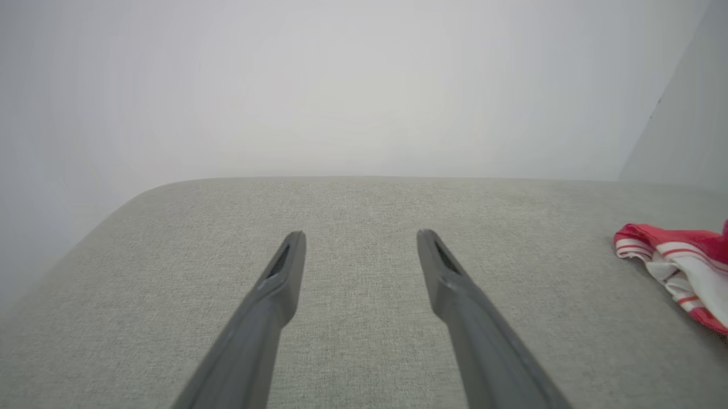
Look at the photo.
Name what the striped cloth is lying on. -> a grey surface
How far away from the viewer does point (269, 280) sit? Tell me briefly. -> Somewhere near 8.0cm.
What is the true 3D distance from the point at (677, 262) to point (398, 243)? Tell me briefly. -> My estimate is 25.2cm.
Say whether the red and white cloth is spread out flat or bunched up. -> bunched up
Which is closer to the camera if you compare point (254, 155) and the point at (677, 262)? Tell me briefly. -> The point at (677, 262), I think.
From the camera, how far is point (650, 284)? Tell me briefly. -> Maybe 25.0cm.
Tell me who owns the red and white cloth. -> I can't tell who owns the cloth from this photo.
